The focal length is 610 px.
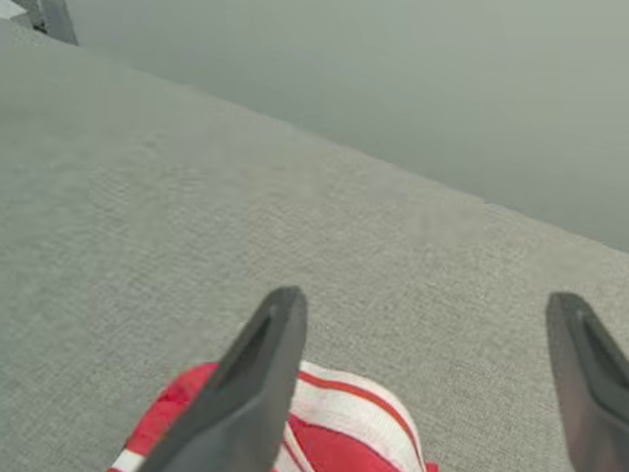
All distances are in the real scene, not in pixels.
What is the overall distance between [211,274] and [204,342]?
0.144 ft

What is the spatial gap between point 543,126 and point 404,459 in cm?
40.2

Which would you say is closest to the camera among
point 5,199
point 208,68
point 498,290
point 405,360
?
point 405,360

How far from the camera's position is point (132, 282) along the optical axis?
33.2cm

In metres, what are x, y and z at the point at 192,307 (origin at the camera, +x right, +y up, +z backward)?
(-0.061, -0.036, -0.320)

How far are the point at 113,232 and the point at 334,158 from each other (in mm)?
151

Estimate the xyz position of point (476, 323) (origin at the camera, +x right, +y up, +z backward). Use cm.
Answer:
(8.6, -4.7, -31.5)

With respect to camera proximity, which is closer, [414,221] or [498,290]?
[498,290]

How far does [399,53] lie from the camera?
1.887 feet

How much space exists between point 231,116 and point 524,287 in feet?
0.796

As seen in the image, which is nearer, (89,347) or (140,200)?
(89,347)

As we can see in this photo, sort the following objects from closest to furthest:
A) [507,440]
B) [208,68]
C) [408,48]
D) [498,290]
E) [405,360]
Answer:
1. [507,440]
2. [405,360]
3. [498,290]
4. [408,48]
5. [208,68]

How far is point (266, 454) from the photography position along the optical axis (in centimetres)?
8.9

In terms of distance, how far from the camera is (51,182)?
0.388 meters

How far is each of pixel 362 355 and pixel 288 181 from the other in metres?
0.143

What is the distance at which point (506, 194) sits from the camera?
597mm

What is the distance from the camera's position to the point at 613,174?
0.509 meters

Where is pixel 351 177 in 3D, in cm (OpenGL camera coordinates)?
(2.5, 3.9, -41.0)

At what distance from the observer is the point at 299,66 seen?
26.11 inches

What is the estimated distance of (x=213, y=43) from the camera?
28.74 inches

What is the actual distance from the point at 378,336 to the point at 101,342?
13.3 centimetres

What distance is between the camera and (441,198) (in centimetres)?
39.8

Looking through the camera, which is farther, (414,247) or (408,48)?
(408,48)
